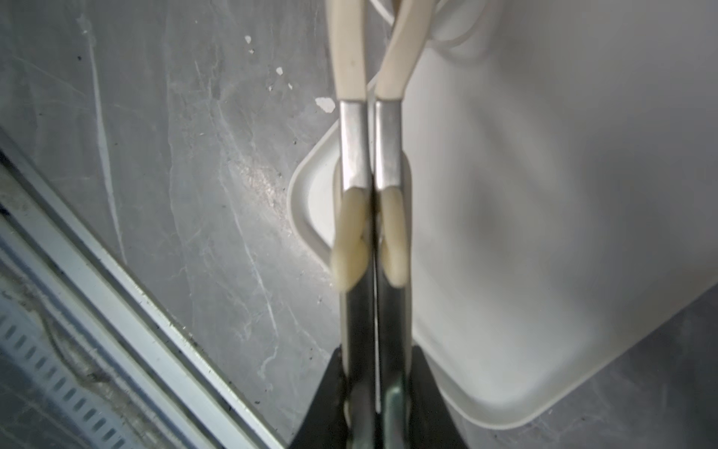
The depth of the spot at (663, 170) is 6.0 inches.
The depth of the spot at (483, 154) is 6.2 inches.
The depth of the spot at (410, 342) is 2.8 inches.
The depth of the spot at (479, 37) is 5.8 inches.
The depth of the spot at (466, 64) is 6.0 inches.
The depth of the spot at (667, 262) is 6.3 inches.
